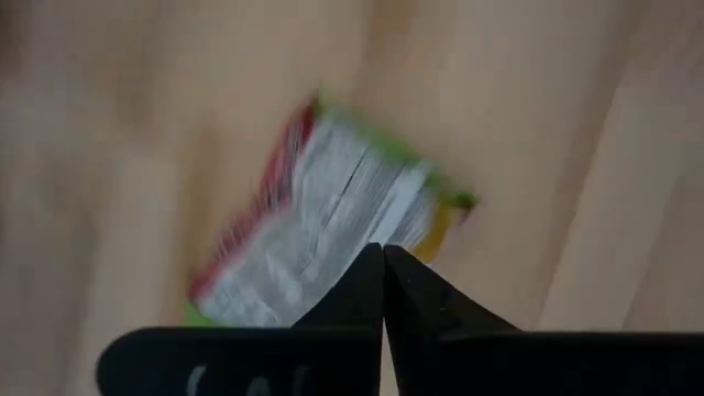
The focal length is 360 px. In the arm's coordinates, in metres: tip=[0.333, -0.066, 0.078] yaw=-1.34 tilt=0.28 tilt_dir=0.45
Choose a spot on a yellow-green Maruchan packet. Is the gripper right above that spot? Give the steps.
Yellow-green Maruchan packet: pixel (353, 193)
Going straight down, the gripper lands at: (383, 222)
Gap right in the image ≈ -0.017 m
Gap up in the image ≈ 0.016 m
Image right, in the arm's axes = (cos(yaw), sin(yaw)) = (cos(-1.34), sin(-1.34)) = (0.229, -0.973)
Image up, in the arm's axes = (-sin(yaw), cos(yaw)) = (0.973, 0.229)
Move = gap right * image right + gap up * image up = -0.017 * (0.229, -0.973) + 0.016 * (0.973, 0.229) = (0.012, 0.020) m
Target = tip + move = (0.333, -0.066) + (0.012, 0.020) = (0.345, -0.046) m
Length of the move = sqrt(0.012^2 + 0.020^2) = 0.023 m
Lined up (within 0.02 m)? 0.023 >= 0.02, so no
